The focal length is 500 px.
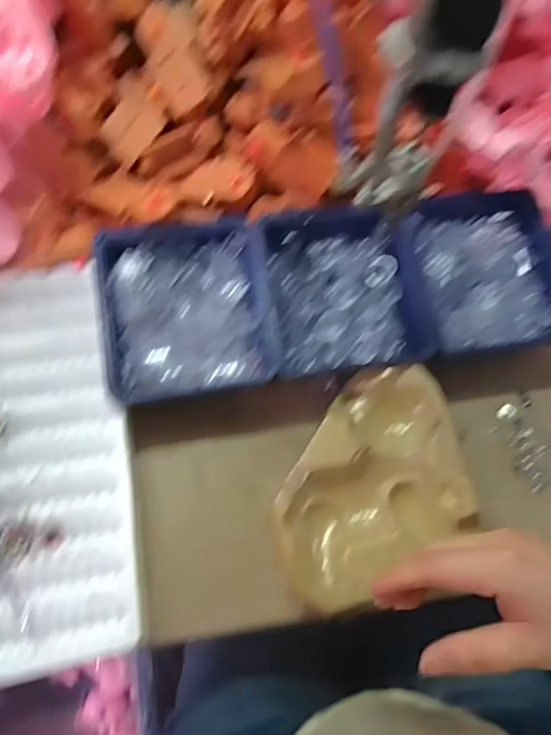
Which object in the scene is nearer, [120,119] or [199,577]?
[199,577]

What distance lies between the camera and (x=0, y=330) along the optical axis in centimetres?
47.5

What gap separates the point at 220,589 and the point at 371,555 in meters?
0.132

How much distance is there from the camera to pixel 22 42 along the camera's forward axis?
1.436 feet

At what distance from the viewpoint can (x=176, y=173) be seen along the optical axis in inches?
20.49

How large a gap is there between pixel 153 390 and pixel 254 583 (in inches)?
7.34

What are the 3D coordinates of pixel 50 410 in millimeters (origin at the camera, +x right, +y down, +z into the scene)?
(-202, 42, 455)

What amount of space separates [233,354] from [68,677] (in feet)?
2.641

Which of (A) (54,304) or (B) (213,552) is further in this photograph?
(A) (54,304)

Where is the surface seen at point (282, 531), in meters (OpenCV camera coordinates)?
(0.006, 0.129, 0.376)

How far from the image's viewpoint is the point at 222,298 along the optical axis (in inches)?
18.64

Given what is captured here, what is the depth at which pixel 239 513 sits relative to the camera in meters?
0.432

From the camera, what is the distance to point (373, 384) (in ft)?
1.473

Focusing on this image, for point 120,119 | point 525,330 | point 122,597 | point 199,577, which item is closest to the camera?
point 122,597

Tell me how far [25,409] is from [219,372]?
0.574ft

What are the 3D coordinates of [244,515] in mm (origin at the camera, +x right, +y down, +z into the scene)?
(-27, 133, 431)

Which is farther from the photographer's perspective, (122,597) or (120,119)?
(120,119)

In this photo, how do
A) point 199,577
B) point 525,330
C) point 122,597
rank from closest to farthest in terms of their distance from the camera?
point 122,597, point 199,577, point 525,330

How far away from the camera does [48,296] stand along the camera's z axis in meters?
0.489

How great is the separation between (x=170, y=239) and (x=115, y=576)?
29.7cm

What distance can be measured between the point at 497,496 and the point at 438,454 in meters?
0.083

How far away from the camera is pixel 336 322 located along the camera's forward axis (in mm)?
486

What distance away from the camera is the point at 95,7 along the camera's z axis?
1.604ft
